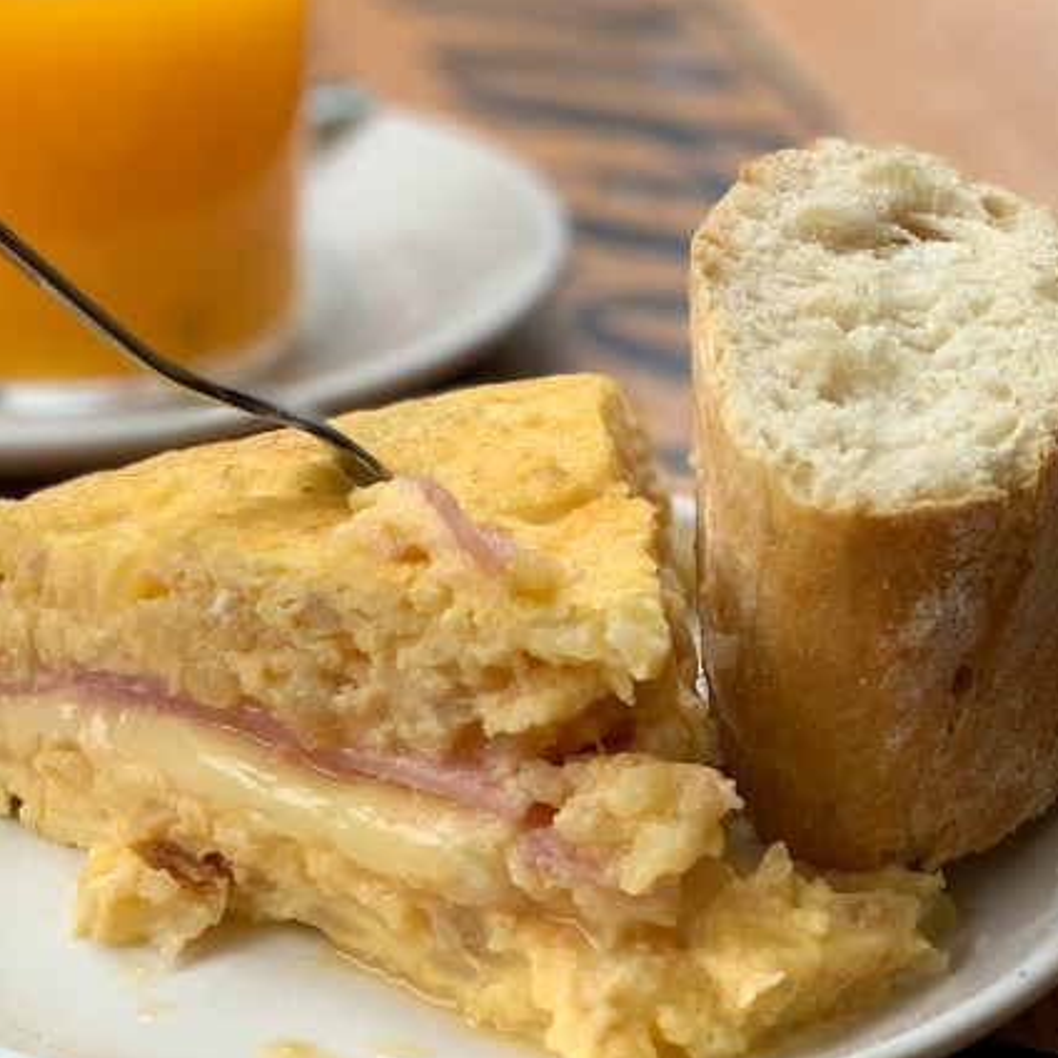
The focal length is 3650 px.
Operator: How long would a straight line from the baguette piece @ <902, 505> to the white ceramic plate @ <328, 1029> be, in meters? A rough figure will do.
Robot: About 0.08 m, straight-line.
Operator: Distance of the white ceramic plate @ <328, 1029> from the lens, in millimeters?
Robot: That's 377 mm.
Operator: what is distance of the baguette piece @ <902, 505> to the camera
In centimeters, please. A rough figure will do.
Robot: Estimated at 37 cm.
